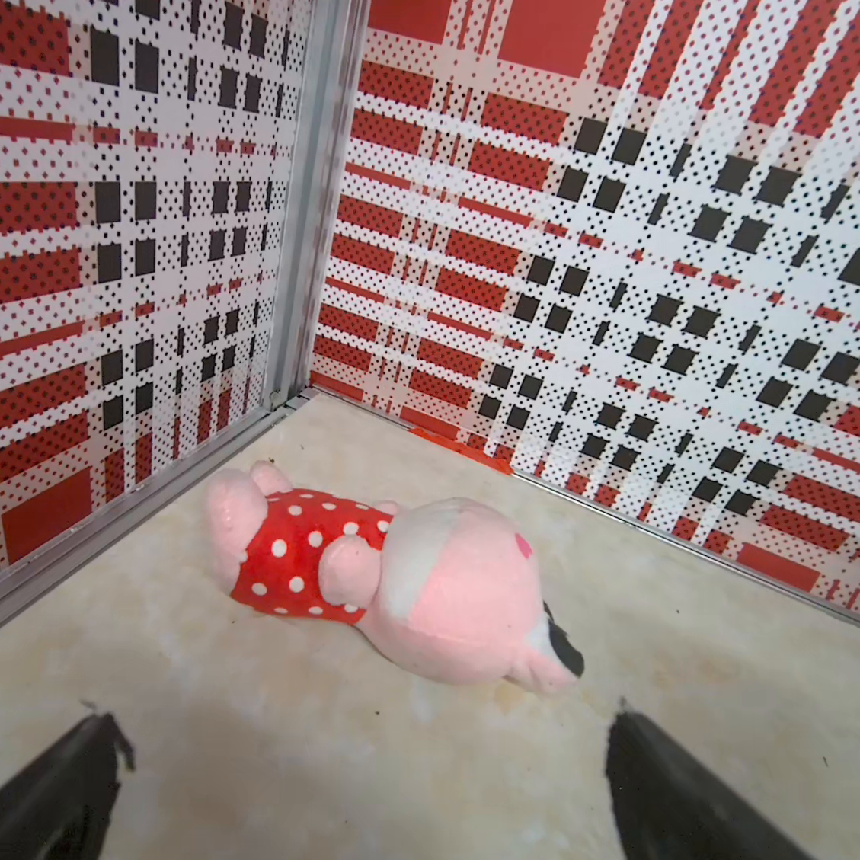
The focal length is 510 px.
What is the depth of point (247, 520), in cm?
26.0
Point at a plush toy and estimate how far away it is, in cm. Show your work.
Position in the image: (425, 576)
Edges: (212, 545), (547, 607)
Span in pixels = √((547 - 212)² + (607 - 545)²) = 341 px
True span ≈ 17.2 cm
Distance from the camera = focal length × true span / span in pixels = 510 × 17.2 / 341 = 25.7 cm
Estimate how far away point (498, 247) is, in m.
0.477
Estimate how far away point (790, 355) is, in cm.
42.9
